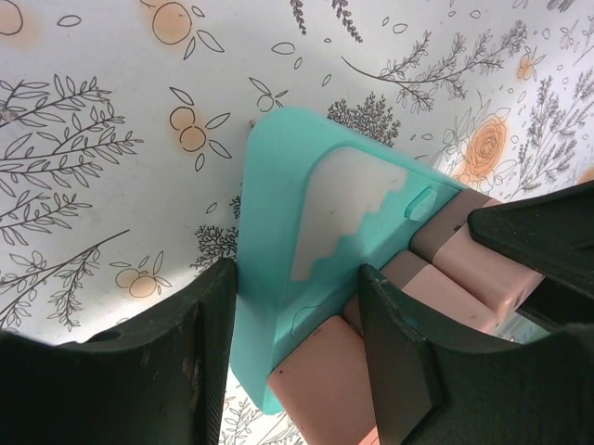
In this photo, of pixel (181, 335) and pixel (565, 259), the one closer to the camera is pixel (181, 335).
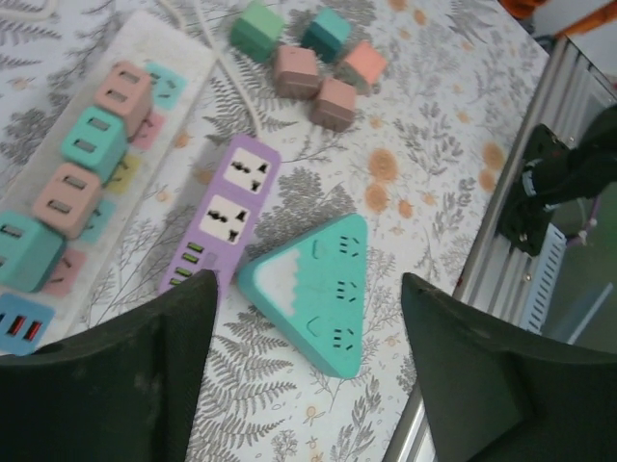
In this photo, of pixel (435, 429) and pixel (493, 427), the one closer to the camera is pixel (493, 427).
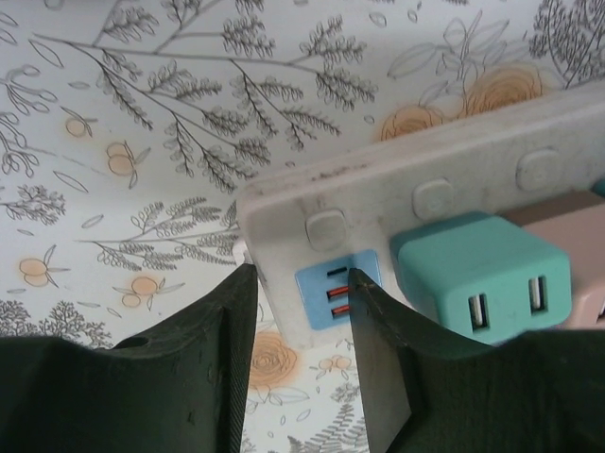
In this photo, of pixel (108, 40) and pixel (213, 188), the one closer to the camera is pixel (108, 40).
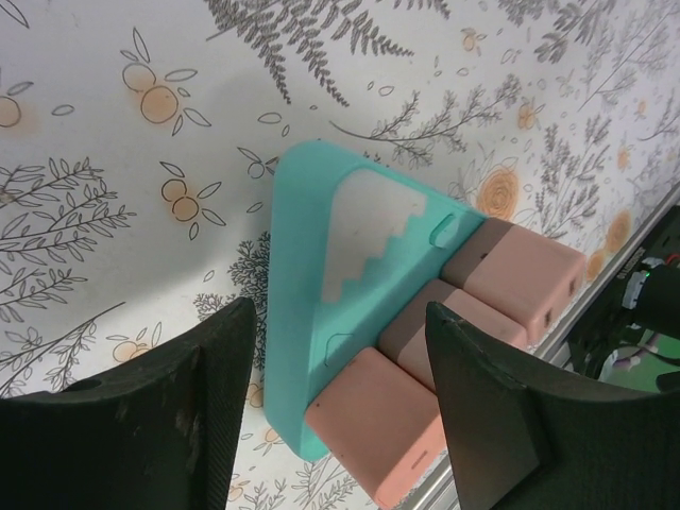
In this photo, of pixel (391, 88) and pixel (232, 190), the one closer to the camera is pixel (232, 190).
